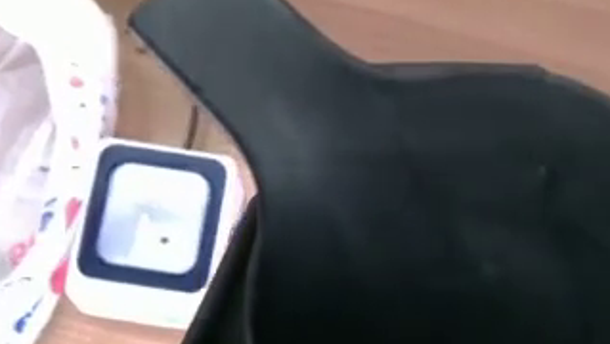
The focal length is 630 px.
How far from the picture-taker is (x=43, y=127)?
0.471 m

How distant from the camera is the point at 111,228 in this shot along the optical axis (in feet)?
1.360

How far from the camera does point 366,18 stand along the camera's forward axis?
1.838ft

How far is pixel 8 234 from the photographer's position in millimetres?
433

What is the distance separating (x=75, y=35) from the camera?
1.431ft

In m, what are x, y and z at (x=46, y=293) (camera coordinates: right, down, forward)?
(-0.162, 0.077, 0.397)

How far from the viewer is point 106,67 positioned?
1.477 ft

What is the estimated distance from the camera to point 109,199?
0.420 meters

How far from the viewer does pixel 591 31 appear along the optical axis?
0.573m

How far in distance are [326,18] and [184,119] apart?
0.517 feet

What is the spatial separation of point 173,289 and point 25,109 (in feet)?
0.619

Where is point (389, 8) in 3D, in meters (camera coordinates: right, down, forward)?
(0.076, -0.144, 0.567)

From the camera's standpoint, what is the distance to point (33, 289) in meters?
0.388

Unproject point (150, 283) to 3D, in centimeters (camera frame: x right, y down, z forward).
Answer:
(-9.8, 7.2, 40.0)
